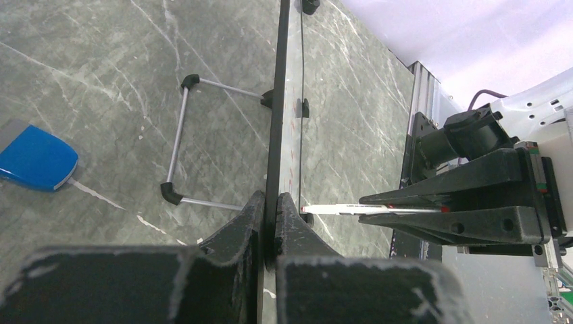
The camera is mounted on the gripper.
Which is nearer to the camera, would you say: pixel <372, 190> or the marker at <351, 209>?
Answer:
Closer: the marker at <351, 209>
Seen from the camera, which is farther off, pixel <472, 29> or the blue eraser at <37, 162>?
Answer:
Pixel <472, 29> sits farther back.
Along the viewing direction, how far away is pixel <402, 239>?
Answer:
The camera is 45.3 cm from pixel <402, 239>.
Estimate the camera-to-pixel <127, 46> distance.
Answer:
It's 31.7 cm away.
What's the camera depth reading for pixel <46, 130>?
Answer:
24.9 cm, roughly.
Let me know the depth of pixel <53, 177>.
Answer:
Its depth is about 22.6 cm.
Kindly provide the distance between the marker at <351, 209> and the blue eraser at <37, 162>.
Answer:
Around 25.5 cm, point to point.
